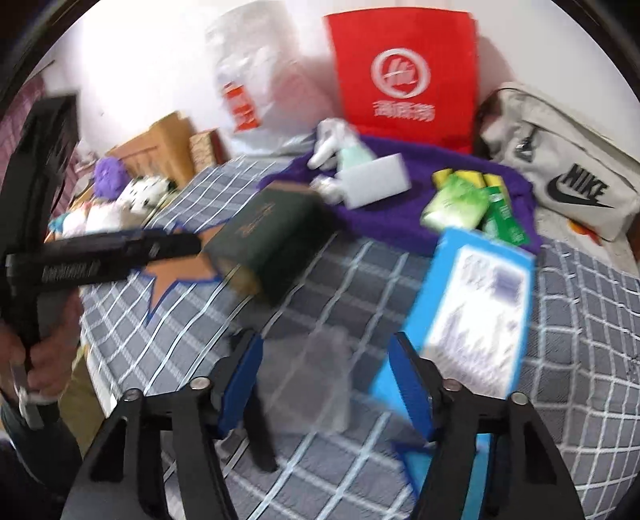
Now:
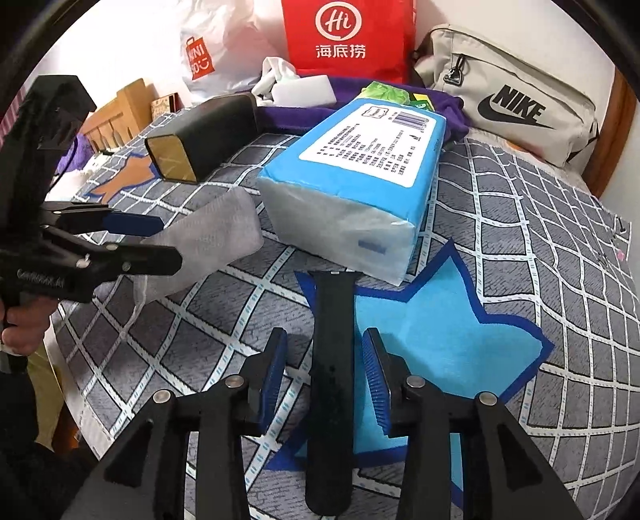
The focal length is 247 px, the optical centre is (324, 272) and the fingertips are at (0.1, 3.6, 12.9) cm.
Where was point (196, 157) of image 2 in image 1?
[267, 279]
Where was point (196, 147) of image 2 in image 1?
[267, 271]
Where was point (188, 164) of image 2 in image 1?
[260, 287]
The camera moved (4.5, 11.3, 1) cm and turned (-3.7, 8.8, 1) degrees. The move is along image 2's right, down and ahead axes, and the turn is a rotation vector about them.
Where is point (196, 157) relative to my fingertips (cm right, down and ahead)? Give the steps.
Match in image 1: (267, 279)
Lens distortion: too large to triangulate
Estimated depth: about 20.2 cm
Right of the camera: about -12.8 cm
Down from the camera: about -11.4 cm
From the fingertips = (right, down, depth) - fingertips = (-12.8, -11.4, 20.2) - (0.1, 3.6, 12.9) = (-12.9, -15.0, 7.3) cm
Is that point where the fingertips would close? no
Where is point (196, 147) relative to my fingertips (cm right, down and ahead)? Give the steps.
Match in image 1: (267, 271)
Lens distortion: too large to triangulate
Estimated depth: about 19.5 cm
Right of the camera: about -12.6 cm
Down from the camera: about -12.3 cm
From the fingertips = (right, down, depth) - fingertips = (-12.6, -12.3, 19.5) - (0.1, 3.6, 12.9) = (-12.7, -15.9, 6.6) cm
Is that point where the fingertips would close? no
